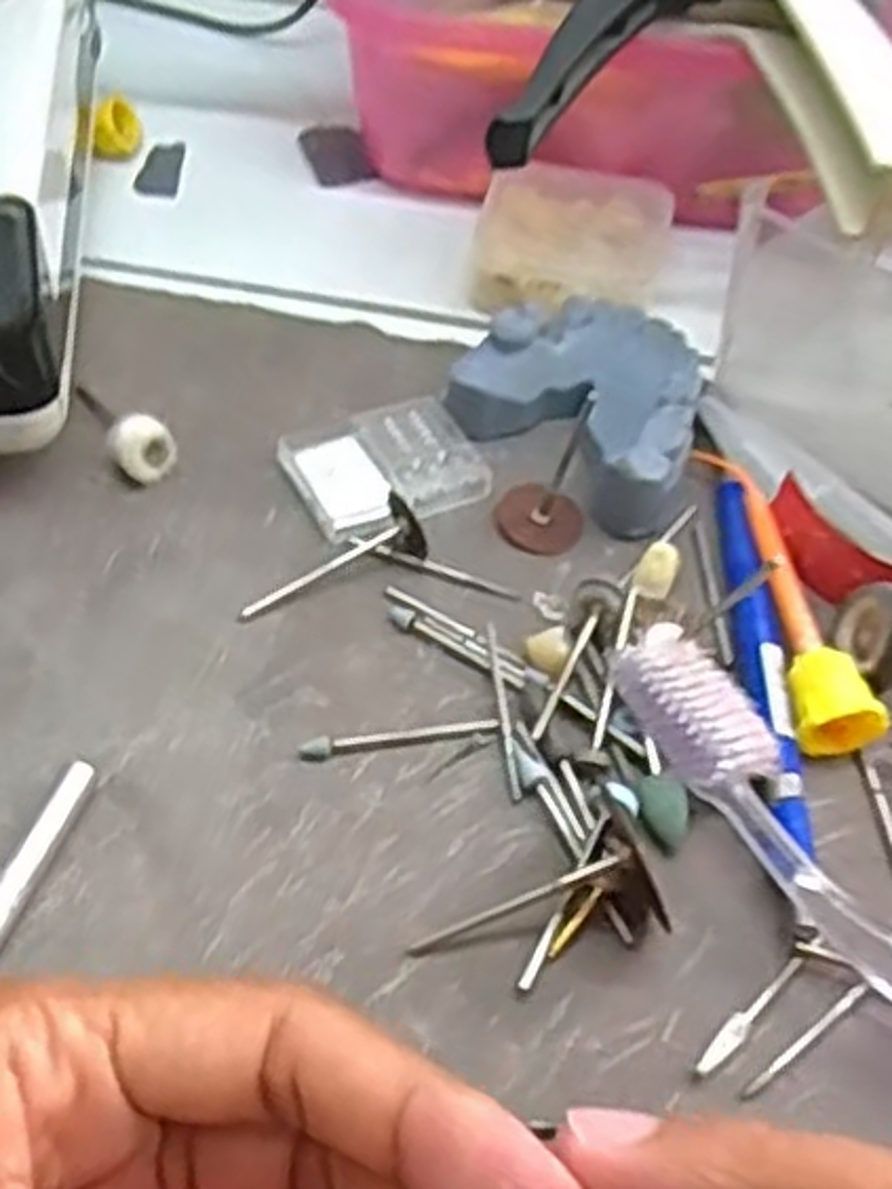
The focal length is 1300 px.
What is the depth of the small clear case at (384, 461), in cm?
32.5
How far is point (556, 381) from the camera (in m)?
0.322
